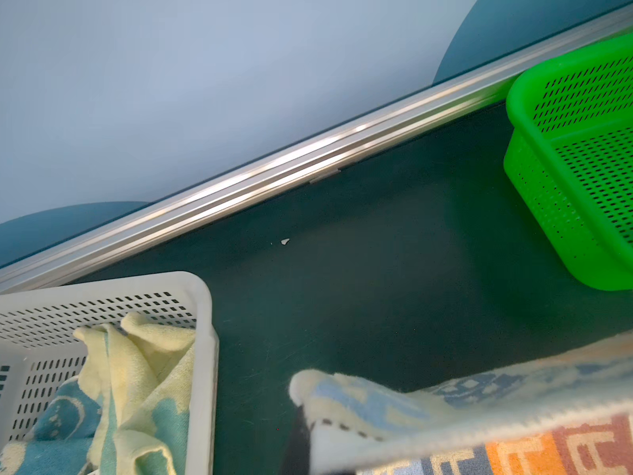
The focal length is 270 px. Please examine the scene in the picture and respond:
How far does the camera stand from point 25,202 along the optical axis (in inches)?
10.82

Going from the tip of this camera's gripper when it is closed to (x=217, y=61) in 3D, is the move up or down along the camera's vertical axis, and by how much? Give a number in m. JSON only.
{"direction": "up", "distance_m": 0.204}

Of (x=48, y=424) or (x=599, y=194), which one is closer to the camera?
(x=48, y=424)

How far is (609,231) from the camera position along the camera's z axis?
22.5cm

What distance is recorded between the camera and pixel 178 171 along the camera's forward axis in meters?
0.317

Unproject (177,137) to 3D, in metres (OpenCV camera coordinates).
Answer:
(-0.147, -0.097, 0.287)

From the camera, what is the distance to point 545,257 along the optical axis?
320 millimetres

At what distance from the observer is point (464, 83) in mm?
339

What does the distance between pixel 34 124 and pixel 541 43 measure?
53.7 cm

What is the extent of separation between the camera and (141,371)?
257mm

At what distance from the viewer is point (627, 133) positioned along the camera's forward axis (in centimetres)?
37.3

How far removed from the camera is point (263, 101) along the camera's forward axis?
0.293 m

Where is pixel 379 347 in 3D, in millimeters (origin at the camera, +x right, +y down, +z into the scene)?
(72, 119, 297)

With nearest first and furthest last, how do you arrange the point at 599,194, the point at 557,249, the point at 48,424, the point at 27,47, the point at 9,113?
the point at 27,47 → the point at 9,113 → the point at 48,424 → the point at 557,249 → the point at 599,194

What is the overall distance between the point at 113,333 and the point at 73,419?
9.7 centimetres

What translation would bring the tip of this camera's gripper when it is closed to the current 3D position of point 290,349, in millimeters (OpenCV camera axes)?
(-29, 67, 218)

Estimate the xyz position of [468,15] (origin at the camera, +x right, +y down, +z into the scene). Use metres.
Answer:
(0.161, -0.217, 0.303)

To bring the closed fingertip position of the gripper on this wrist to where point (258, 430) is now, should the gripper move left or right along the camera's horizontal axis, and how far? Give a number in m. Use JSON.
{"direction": "left", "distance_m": 0.061}

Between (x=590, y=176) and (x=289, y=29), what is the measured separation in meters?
0.402

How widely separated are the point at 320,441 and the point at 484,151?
43.7 centimetres

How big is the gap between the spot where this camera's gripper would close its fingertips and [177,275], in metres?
0.210

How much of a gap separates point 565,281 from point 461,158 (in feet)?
0.628

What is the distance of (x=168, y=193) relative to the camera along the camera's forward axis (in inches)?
13.13

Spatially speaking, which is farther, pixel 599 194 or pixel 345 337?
pixel 599 194

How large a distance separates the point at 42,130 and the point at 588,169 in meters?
0.605

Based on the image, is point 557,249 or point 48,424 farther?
point 557,249

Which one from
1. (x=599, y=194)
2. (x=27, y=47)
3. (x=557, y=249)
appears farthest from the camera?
(x=599, y=194)
